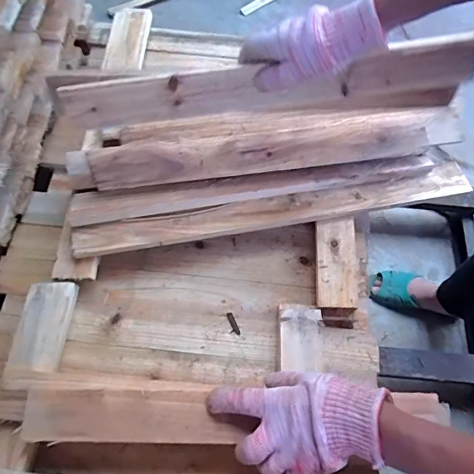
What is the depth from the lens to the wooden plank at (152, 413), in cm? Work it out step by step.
Opposite edges: (22, 422), (256, 420)
Physical size across the view: about 25.3 cm
Apparent size = sqrt((256 - 22)^2 + (422 - 420)^2) = 234 px
Focal length: about 410 px
Distance from the camera = focal length * physical size / apparent size = 410 * 25.3 / 234 = 44.3 cm
